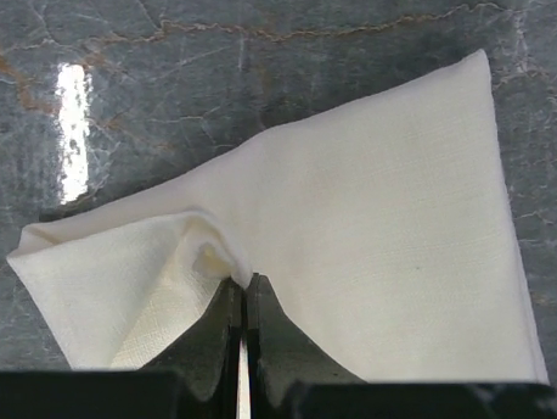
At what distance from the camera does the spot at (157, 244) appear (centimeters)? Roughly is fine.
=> 15
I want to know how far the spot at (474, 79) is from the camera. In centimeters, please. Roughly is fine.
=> 16
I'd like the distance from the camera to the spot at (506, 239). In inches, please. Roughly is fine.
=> 7
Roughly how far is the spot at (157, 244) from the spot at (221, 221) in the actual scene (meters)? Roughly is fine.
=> 0.02
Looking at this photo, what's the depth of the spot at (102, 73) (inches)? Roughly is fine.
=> 6
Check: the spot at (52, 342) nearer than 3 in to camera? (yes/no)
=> No
